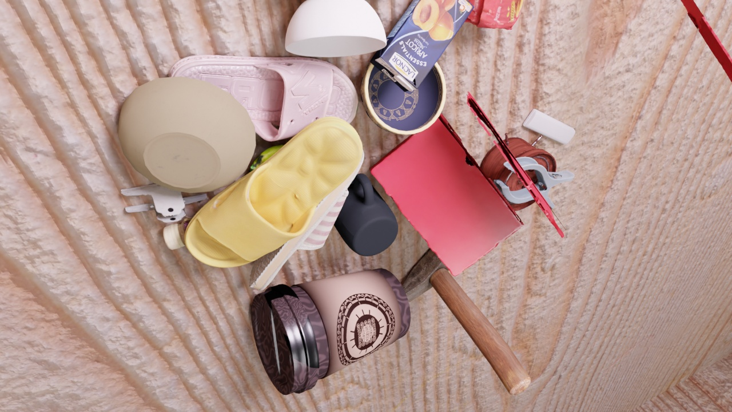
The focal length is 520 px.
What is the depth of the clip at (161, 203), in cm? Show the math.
Edges: (120, 190), (207, 198)
Physical span across the line of sight ~ 10.9 cm
Span in the image = sqrt((207 - 120)**2 + (198 - 190)**2) = 87 px
Distance = focal length * physical span / span in the image = 520 * 10.9 / 87 = 65.1 cm
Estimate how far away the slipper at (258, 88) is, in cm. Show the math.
Edges: (170, 76), (350, 80)
Physical span across the line of sight ~ 21.5 cm
Span in the image = sqrt((350 - 170)**2 + (80 - 76)**2) = 180 px
Distance = focal length * physical span / span in the image = 520 * 21.5 / 180 = 62.1 cm
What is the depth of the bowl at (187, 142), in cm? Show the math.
Edges: (118, 134), (255, 134)
Physical span across the line of sight ~ 15.5 cm
Span in the image = 255 - 118 = 137 px
Distance = focal length * physical span / span in the image = 520 * 15.5 / 137 = 58.8 cm
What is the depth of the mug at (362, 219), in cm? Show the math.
Edges: (348, 187), (390, 245)
Physical span across the line of sight ~ 10.7 cm
Span in the image = sqrt((390 - 348)**2 + (245 - 187)**2) = 72 px
Distance = focal length * physical span / span in the image = 520 * 10.7 / 72 = 77.3 cm
